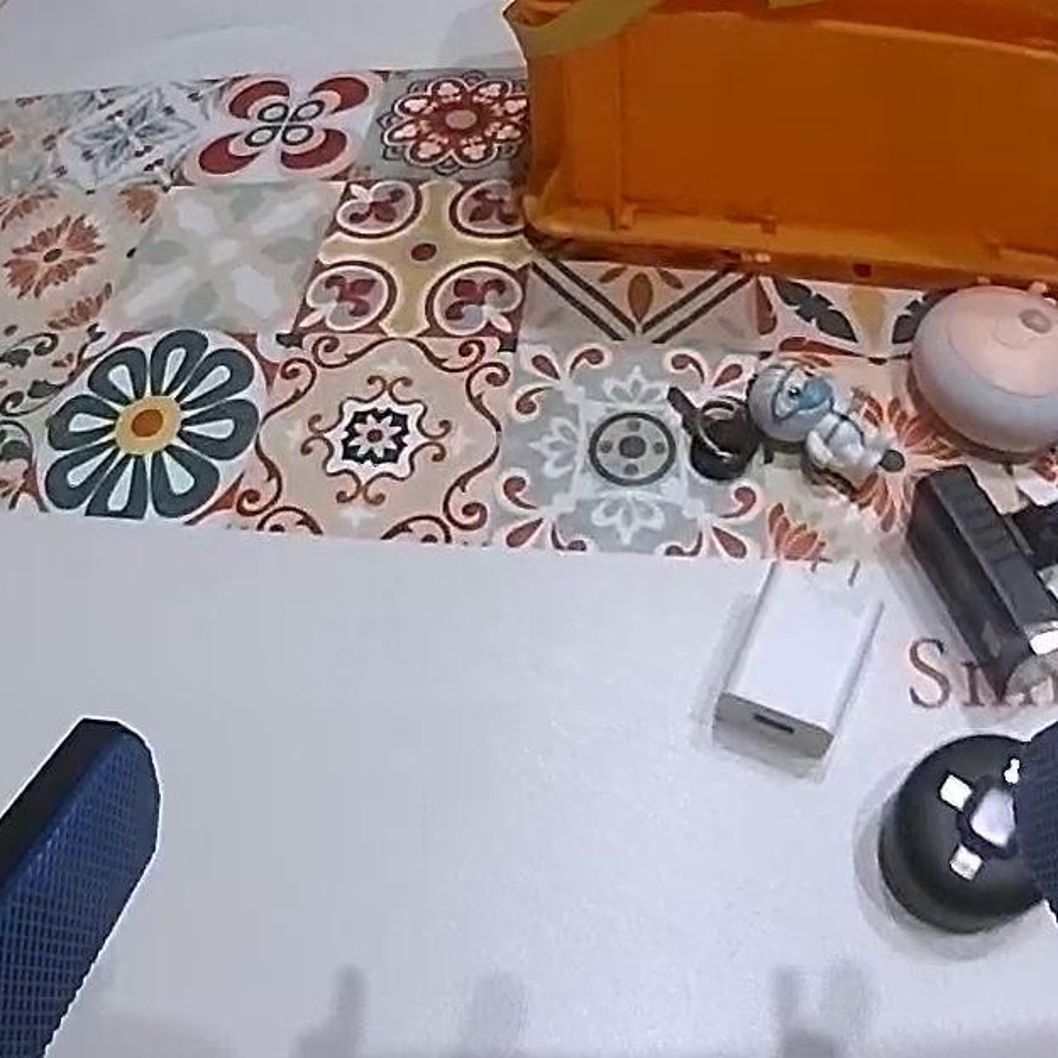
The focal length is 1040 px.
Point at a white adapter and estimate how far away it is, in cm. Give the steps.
Position in the image: (799, 662)
Endpoints: (744, 636), (857, 681)
Apparent span = √((857 - 744)² + (681 - 636)²) = 122 px
True span ≈ 3.6 cm
Depth = focal length · true span / apparent span = 1040 · 3.6 / 122 = 30.7 cm
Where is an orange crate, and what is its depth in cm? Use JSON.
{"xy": [921, 127], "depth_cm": 36.2}
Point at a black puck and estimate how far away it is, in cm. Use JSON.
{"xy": [950, 862], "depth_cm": 24.6}
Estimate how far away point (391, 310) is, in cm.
41.2
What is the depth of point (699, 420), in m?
0.363
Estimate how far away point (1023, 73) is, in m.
0.331
